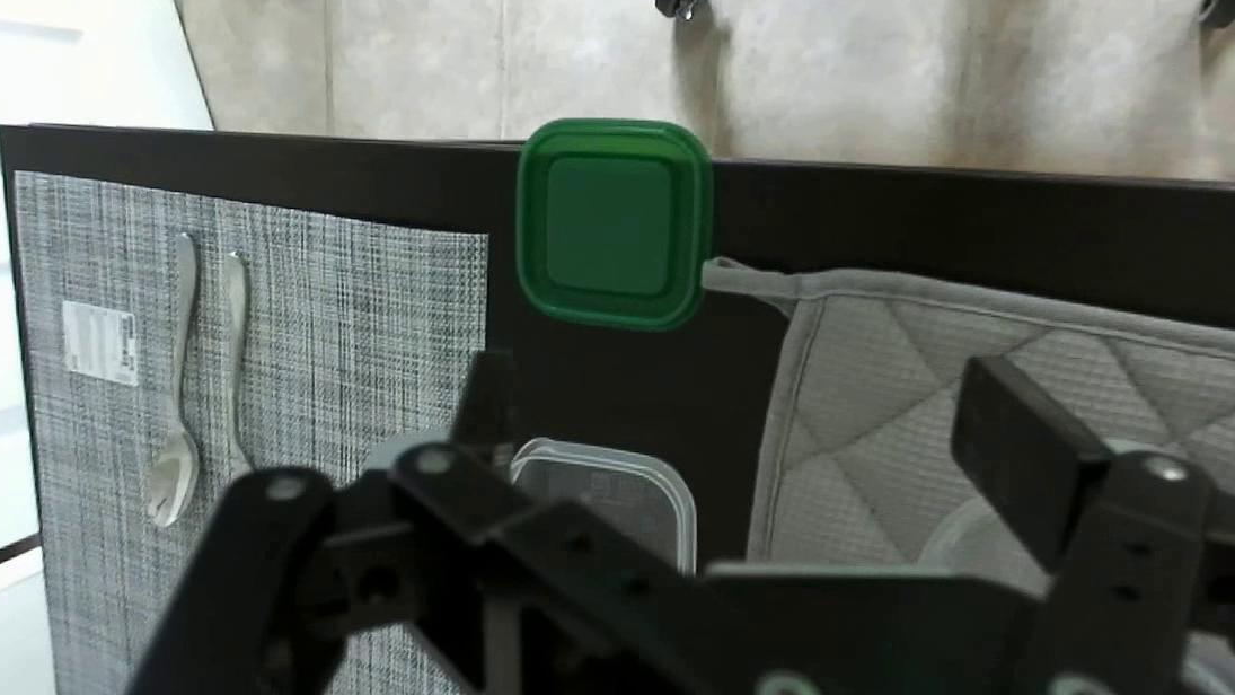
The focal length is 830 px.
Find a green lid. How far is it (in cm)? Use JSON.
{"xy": [615, 174], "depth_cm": 35.3}
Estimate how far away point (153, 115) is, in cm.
133.5
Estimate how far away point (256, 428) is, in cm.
46.5
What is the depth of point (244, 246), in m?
0.44
